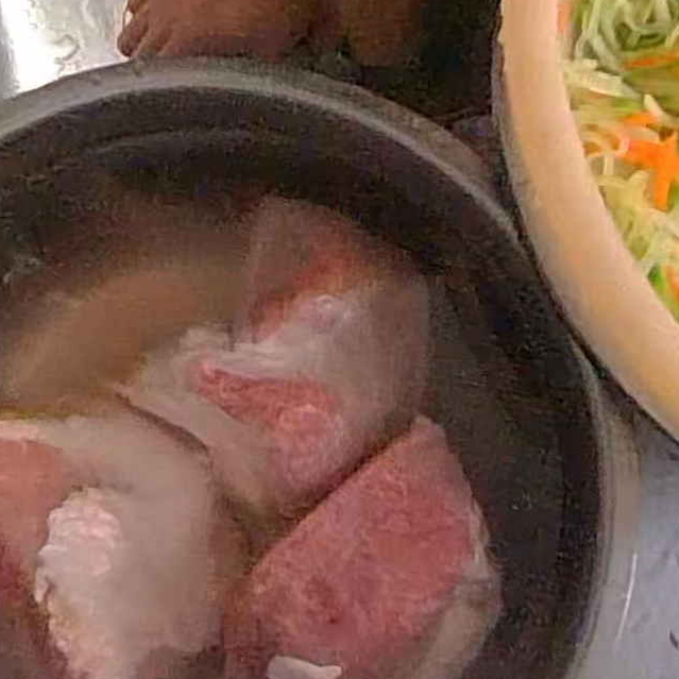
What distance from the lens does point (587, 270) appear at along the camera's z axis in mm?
242

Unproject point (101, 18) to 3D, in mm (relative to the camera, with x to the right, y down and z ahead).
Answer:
(-177, -239, 612)

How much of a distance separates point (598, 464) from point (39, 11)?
524 mm

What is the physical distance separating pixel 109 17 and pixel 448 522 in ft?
1.603

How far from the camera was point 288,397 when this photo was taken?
0.943ft

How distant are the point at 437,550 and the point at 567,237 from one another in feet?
0.383

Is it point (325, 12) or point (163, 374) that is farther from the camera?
point (325, 12)

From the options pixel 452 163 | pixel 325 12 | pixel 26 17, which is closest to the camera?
pixel 452 163

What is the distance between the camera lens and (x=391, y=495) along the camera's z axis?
293 millimetres

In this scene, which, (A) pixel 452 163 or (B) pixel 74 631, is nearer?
(B) pixel 74 631

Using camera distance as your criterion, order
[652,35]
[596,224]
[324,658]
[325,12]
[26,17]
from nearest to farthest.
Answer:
[596,224] → [324,658] → [652,35] → [325,12] → [26,17]

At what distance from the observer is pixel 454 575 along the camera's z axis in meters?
0.288

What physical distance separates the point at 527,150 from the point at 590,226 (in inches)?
1.33

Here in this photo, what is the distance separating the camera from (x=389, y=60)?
519 mm

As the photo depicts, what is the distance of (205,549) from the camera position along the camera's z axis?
313mm

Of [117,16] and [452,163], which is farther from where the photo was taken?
[117,16]

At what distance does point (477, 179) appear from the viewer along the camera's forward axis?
299 millimetres

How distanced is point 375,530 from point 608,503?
0.077 m

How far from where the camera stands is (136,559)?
0.297 metres

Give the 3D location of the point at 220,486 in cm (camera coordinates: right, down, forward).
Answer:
(-4.6, 5.7, 32.0)

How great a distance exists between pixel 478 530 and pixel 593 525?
0.130ft

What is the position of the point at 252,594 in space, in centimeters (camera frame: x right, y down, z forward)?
(-2.9, 8.5, 27.5)

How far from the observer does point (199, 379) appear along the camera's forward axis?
296mm
